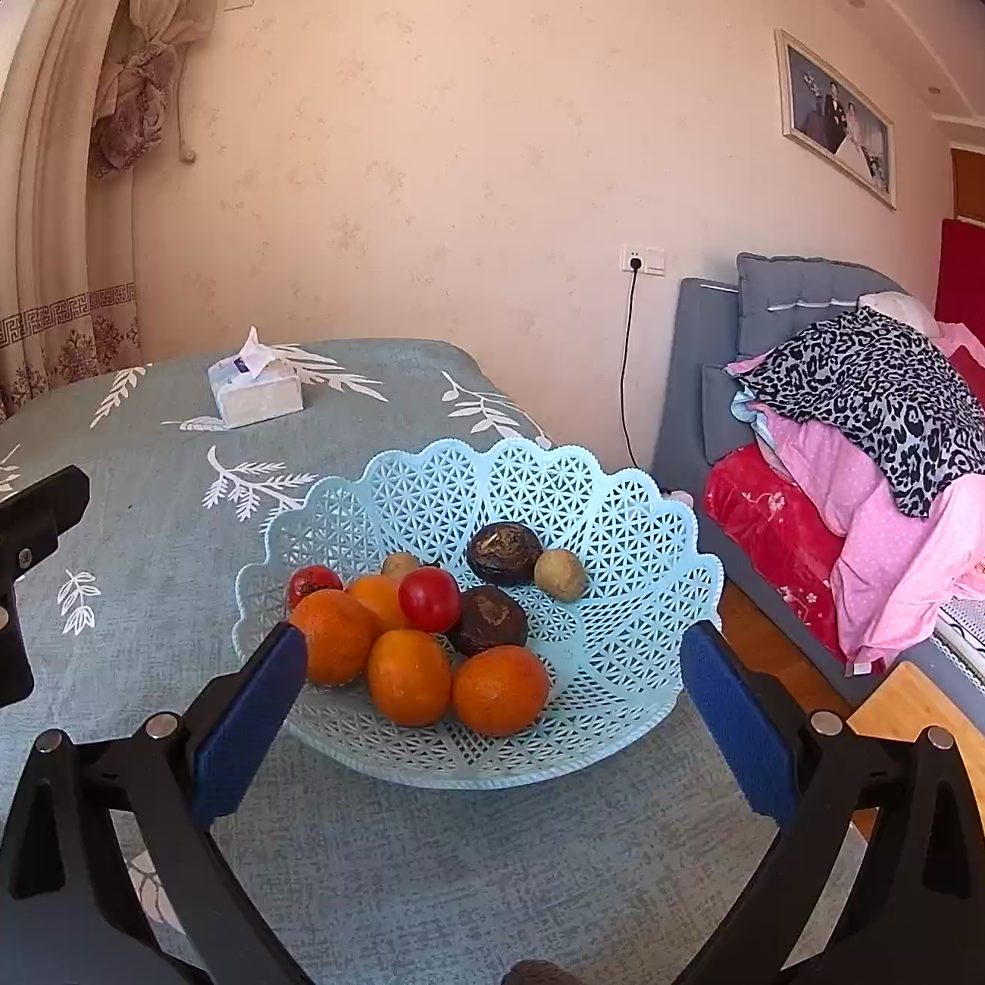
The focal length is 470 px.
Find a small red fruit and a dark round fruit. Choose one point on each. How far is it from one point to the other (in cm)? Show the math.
Small red fruit: pixel (429, 596), depth ~ 19.2 cm
Dark round fruit: pixel (505, 551), depth ~ 25.0 cm
Gap in the image plane ~ 3.6 cm
Depth gap = 25.0 - 19.2 = 5.8 cm
Total distance = sqrt(gap in the image plane**2 + depth gap**2) = sqrt(3.6**2 + 5.8**2) = 6.8 cm
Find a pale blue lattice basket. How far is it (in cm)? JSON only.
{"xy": [610, 648], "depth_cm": 21.0}
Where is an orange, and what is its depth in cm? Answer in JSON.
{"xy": [501, 689], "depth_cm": 16.4}
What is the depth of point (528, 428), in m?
0.443
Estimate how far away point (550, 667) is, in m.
0.211
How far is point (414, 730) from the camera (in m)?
0.175
